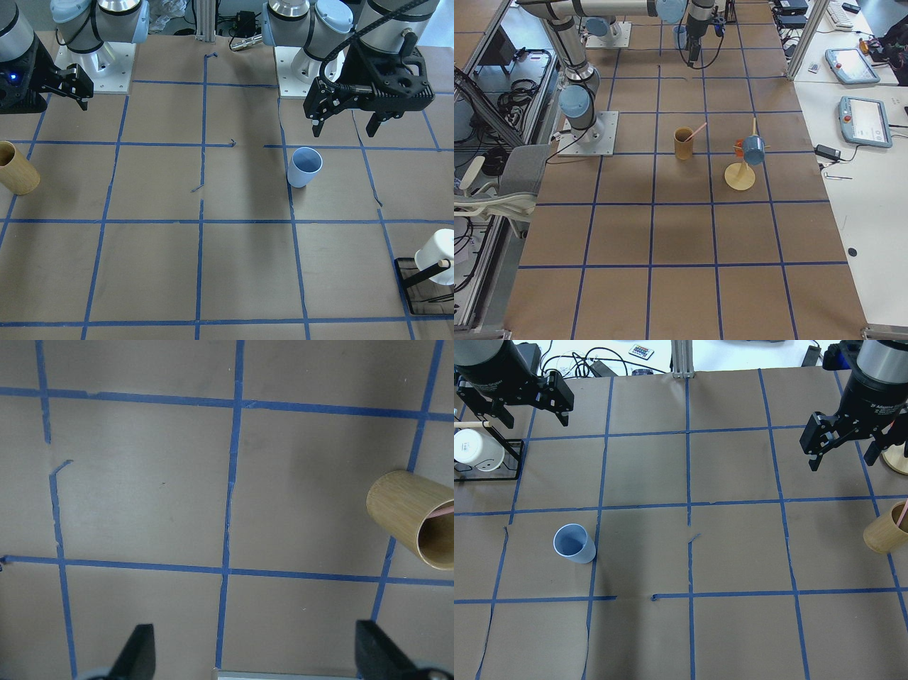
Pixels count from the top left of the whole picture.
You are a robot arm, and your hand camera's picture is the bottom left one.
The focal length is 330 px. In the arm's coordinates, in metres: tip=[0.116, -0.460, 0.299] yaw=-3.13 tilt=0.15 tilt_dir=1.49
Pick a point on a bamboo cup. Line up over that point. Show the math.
Bamboo cup: pixel (411, 517)
Going straight down, the gripper lands at: (240, 494)
Error right in the image: about 0.177 m
Error up in the image: about -0.003 m
Image right, in the arm's axes = (cos(yaw), sin(yaw)) = (cos(-3.13), sin(-3.13)) = (-1.000, -0.012)
Image up, in the arm's axes = (-sin(yaw), cos(yaw)) = (0.012, -1.000)
Move = error right * image right + error up * image up = 0.177 * (-1.000, -0.012) + (-0.003) * (0.012, -1.000) = (-0.177, 0.001) m
Target = tip + move = (0.116, -0.460) + (-0.177, 0.001) = (-0.061, -0.459) m
Distance to move = sqrt((-0.177)^2 + 0.001^2) = 0.177 m
Lined up already (within 0.02 m)? 0.177 >= 0.02, so no
